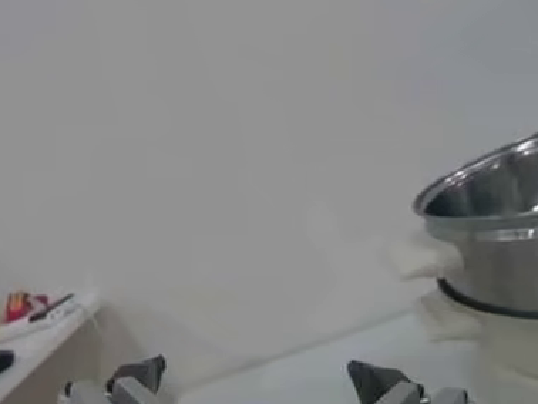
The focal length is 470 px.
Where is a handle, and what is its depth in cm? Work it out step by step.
Pixel: (426, 256)
Opposite edges: (396, 269), (450, 243)
Span in the image = √((450 - 396)² + (269 - 243)²) = 60 px
Physical span ≈ 4.5 cm
Depth = focal length × physical span / span in the image = 470 × 4.5 / 60 = 35.2 cm
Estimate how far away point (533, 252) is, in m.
0.297
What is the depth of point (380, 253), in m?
0.700
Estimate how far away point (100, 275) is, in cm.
76.4
